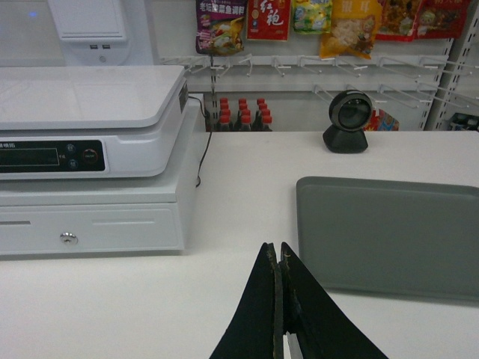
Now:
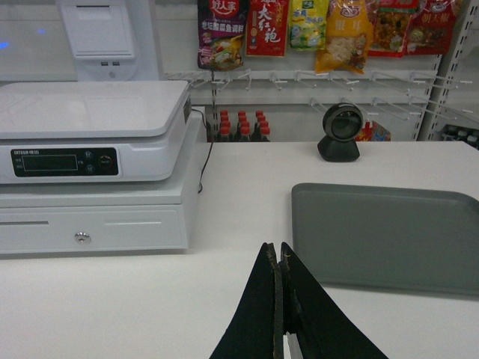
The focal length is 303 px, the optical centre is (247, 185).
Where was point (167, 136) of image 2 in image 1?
[159, 127]
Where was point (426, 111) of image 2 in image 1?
[434, 98]
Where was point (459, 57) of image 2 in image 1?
[472, 41]
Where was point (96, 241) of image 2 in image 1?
[83, 242]
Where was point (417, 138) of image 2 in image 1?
[424, 127]
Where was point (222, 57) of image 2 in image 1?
[222, 41]
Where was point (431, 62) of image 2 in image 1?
[442, 46]
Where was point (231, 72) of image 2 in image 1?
[231, 57]
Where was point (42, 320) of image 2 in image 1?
[22, 331]
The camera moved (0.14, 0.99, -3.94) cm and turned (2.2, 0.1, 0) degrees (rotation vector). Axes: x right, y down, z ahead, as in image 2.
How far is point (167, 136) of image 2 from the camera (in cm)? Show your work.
Match in image 1: (159, 127)
Lens distortion: small
With the camera's turn undone = (159, 127) rotated by (-2.2, -0.1, 0) degrees = (159, 139)
Parallax in x = 159 - 167 = -8 px, too small to triangulate
Depth by eye ~ 39.7 cm
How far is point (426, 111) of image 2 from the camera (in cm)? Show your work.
Match in image 1: (434, 98)
Lens distortion: small
With the camera's turn undone = (434, 98) rotated by (-2.2, -0.1, 0) degrees = (431, 111)
Parallax in x = 431 - 426 = 5 px, too small to triangulate
Depth by eye ~ 126.3 cm
